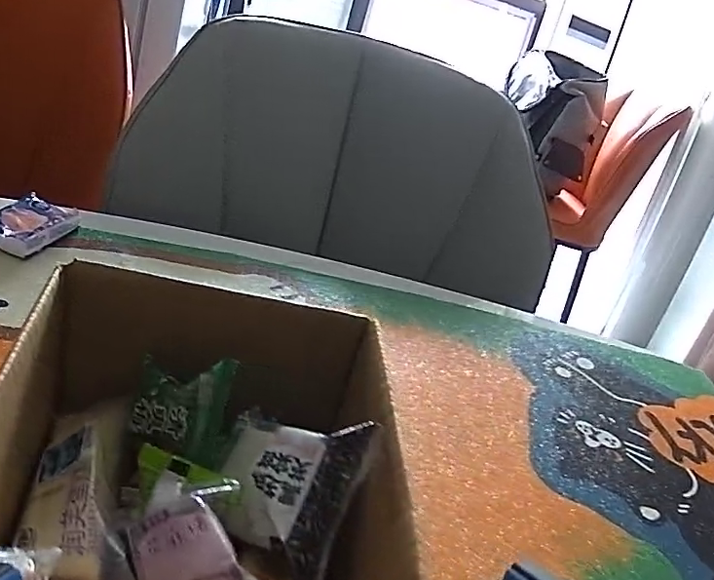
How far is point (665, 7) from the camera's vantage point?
211.4 centimetres

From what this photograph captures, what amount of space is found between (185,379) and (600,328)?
197.9cm

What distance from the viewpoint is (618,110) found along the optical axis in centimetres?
204.7

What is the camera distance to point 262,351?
13.47 inches

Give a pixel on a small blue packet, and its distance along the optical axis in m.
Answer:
[26,222], 0.503 m

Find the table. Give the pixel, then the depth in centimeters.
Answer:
(477, 430), 46.8 centimeters

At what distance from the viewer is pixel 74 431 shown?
305mm

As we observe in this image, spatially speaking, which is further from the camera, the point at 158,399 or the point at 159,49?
the point at 159,49

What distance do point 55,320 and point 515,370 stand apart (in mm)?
359

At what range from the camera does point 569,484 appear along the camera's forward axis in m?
0.45

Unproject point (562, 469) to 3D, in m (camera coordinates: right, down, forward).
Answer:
(0.138, 0.114, 0.459)

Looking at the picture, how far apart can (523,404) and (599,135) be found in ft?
5.38

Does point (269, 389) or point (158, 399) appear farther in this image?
point (269, 389)

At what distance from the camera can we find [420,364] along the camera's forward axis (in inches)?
20.40

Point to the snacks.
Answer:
(195,518)

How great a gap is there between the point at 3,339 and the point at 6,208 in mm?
157

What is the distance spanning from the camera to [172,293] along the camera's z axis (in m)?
0.33

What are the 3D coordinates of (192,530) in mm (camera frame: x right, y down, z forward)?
(-58, 85, 244)

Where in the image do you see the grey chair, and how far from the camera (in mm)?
(331,157), 775 mm

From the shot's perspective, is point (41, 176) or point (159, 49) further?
point (159, 49)

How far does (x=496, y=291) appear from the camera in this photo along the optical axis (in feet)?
2.49
